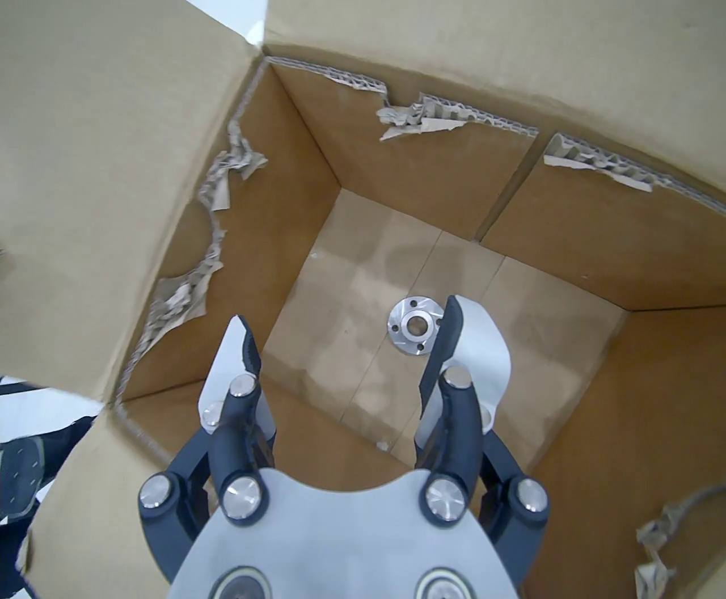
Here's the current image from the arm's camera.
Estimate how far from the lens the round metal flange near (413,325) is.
The round metal flange near (413,325) appears at a camera distance of 264mm.
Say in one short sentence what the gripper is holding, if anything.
The gripper is open and isn't holding anything.
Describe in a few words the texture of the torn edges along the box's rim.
ragged, with exposed corrugations
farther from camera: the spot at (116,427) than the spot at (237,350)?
Yes
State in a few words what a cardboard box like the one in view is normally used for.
storing or shipping goods
